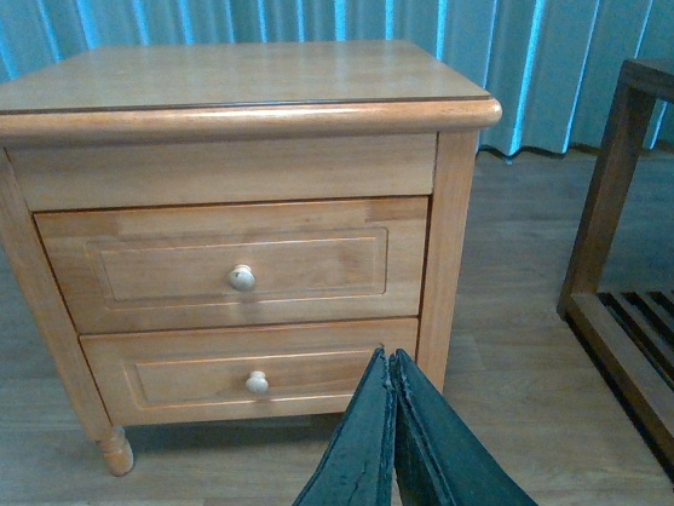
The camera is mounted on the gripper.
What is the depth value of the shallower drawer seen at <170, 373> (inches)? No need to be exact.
22 in
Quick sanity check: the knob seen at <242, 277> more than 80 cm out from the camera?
no
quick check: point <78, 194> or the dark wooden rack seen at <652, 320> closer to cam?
point <78, 194>
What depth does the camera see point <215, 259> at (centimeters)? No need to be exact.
48 cm
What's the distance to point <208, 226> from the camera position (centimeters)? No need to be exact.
46 cm
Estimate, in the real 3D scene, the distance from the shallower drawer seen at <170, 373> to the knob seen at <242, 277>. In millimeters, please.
173 mm
